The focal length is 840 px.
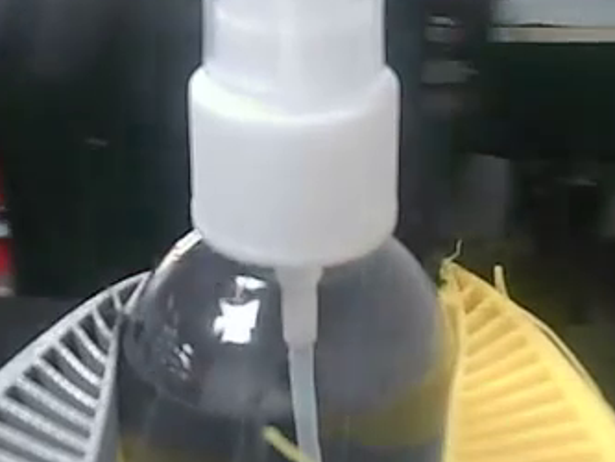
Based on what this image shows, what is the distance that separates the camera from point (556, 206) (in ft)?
6.195

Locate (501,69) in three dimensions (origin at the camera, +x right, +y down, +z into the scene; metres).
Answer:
(0.411, -0.342, 1.766)

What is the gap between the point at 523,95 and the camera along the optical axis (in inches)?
70.43

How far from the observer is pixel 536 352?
0.108 metres

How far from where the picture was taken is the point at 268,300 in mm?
98

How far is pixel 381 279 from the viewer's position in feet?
0.332

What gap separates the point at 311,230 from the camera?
94 millimetres

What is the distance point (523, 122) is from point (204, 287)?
5.895 ft

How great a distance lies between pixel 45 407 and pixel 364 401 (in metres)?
0.036

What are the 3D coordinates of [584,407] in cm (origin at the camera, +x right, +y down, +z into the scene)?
(3.1, 2.0, 10.0)

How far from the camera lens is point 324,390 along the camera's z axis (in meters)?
0.098

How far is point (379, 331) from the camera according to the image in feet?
0.328

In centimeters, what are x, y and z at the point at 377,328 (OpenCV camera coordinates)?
(0.8, 1.1, 10.0)

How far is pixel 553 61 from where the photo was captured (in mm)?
1751
